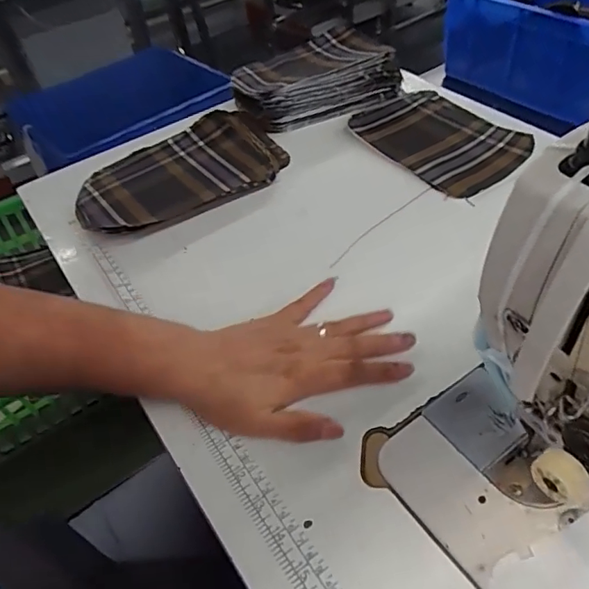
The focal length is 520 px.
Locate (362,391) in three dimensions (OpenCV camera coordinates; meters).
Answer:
(0.051, 0.072, 0.385)

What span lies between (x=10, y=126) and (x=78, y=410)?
1769 mm

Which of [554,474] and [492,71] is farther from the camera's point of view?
[492,71]

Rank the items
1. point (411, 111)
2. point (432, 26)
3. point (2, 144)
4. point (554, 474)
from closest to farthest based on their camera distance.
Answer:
point (554, 474) → point (411, 111) → point (2, 144) → point (432, 26)

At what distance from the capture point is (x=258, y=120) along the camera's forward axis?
2.077ft

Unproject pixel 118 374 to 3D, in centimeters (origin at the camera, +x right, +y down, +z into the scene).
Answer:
(-12.6, 5.7, 37.2)

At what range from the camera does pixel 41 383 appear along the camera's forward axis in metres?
0.382

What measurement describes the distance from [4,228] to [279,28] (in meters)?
1.906

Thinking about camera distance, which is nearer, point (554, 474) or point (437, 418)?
point (554, 474)

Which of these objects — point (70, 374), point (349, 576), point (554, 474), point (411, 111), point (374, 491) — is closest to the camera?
point (554, 474)

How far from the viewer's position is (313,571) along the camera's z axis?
30.8 centimetres

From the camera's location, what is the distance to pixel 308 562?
31.2 cm

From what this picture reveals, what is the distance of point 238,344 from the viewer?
0.382m

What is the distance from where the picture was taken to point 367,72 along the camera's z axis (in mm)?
655

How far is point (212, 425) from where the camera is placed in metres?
0.376

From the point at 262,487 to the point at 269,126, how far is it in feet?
1.474

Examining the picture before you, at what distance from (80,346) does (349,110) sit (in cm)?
45.6

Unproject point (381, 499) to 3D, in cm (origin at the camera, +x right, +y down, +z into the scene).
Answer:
(5.6, 13.2, 33.4)

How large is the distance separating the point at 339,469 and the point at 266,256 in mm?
244

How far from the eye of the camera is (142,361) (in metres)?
0.362

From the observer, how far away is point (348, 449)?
35.6cm

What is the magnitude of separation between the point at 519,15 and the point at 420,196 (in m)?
0.778

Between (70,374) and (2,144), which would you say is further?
(2,144)
